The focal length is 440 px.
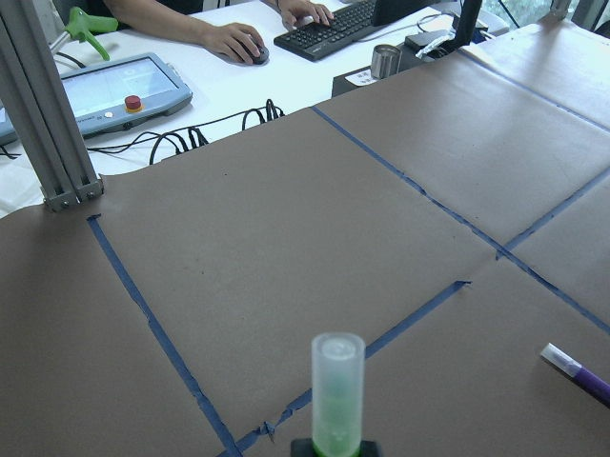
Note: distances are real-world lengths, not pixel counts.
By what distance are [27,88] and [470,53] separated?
0.84 meters

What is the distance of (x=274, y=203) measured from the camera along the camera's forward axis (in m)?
0.60

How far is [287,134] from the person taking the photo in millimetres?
711

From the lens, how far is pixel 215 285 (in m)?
0.50

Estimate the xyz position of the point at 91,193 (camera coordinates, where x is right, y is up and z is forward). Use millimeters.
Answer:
(-276, 48, 572)

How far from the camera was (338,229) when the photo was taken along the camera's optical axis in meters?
0.57

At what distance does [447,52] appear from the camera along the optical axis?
1095 mm

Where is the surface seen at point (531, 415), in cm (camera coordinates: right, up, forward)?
(21.3, -17.5, 41.8)

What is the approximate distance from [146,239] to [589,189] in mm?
631

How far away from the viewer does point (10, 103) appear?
0.45m

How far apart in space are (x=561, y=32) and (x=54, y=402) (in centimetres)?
125.0

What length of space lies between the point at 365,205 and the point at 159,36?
2.724 ft

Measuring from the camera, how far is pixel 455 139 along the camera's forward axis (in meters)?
0.73

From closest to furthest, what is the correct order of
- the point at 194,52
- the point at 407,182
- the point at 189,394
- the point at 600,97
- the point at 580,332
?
the point at 189,394, the point at 580,332, the point at 407,182, the point at 600,97, the point at 194,52

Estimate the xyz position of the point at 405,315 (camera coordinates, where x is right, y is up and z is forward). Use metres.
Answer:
(0.110, -0.093, 0.488)

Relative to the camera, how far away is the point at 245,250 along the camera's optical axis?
1.769 ft

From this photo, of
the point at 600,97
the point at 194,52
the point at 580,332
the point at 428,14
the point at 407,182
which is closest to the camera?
the point at 580,332

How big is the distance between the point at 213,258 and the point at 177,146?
1.087 ft

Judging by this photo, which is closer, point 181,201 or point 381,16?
point 181,201

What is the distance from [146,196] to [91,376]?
25.3 cm

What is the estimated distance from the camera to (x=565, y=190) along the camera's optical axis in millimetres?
652

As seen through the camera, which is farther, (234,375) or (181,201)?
(181,201)
